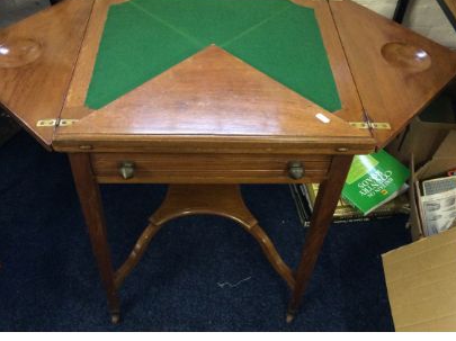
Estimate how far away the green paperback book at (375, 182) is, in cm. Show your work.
Edges: (393, 156), (353, 208)
True size ≈ 23.5 cm
Size in pixels = √((393 - 353)² + (208 - 156)²) = 66 px
Focal length ≈ 450 px
Depth = focal length × true size / size in pixels = 450 × 23.5 / 66 = 160.2 cm
